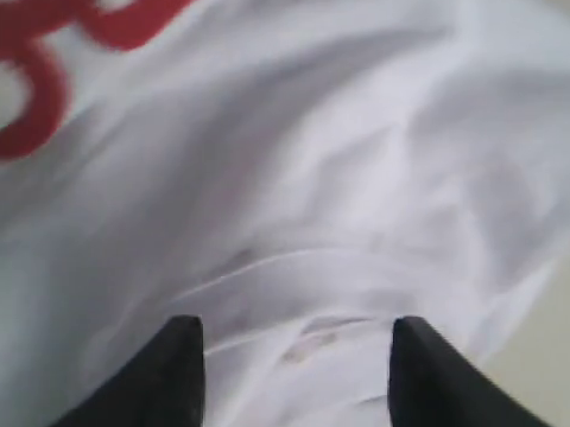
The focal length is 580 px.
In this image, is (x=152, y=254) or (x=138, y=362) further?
(x=152, y=254)

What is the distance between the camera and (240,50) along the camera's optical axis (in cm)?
19.7

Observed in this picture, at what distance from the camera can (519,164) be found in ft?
0.697

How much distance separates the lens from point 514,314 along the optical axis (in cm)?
20.9

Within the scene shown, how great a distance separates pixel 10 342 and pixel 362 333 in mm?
107

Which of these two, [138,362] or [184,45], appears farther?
[184,45]

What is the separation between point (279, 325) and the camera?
0.589 feet

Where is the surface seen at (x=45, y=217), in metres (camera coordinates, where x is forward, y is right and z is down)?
(0.182, -0.073, 0.001)

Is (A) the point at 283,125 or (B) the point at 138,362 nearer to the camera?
(B) the point at 138,362

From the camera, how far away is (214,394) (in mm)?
176

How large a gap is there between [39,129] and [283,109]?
0.078 meters

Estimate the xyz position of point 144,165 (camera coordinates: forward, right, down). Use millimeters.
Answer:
(191, -46, -16)

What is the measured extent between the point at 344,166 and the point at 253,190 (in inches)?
1.29

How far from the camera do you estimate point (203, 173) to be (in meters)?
0.190

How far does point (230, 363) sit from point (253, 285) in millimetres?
24

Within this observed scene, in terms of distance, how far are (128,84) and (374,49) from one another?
0.084 meters

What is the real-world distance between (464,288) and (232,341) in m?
0.085

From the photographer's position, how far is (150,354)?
9.9 cm

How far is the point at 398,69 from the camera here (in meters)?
0.201

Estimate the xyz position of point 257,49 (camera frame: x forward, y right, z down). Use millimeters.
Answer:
(197, -9, -56)

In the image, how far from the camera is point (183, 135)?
0.639 feet
